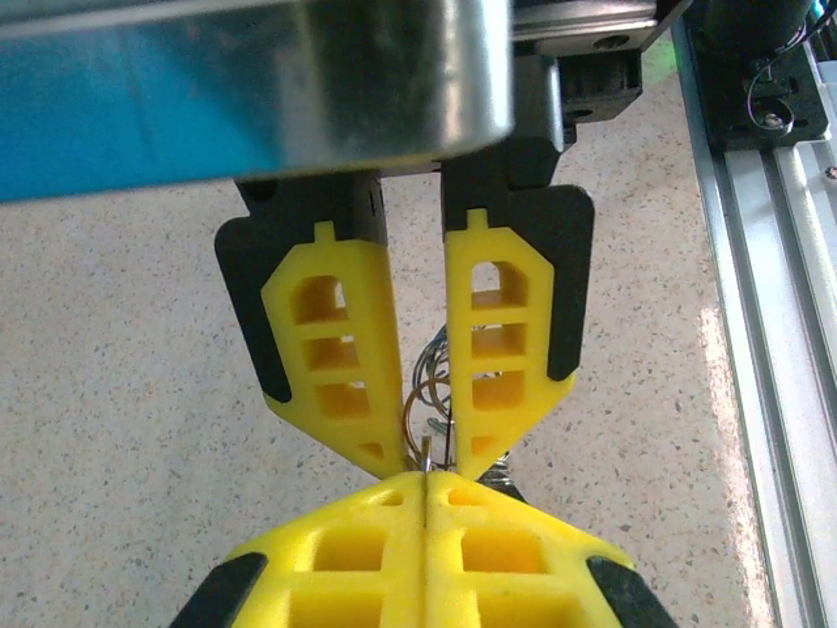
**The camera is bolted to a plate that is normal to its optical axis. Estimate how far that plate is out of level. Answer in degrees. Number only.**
29

